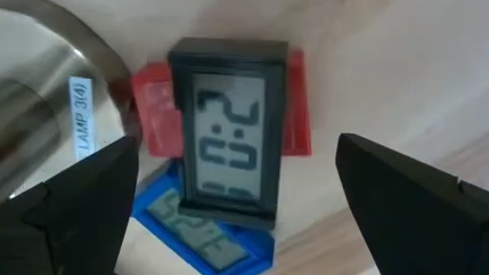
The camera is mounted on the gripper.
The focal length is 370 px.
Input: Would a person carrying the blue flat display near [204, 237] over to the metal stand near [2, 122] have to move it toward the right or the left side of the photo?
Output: left
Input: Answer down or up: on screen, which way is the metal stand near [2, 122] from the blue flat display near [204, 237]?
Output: up
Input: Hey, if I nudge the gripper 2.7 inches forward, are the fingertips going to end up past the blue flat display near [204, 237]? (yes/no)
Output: yes
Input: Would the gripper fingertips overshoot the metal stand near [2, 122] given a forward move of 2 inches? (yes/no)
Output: yes
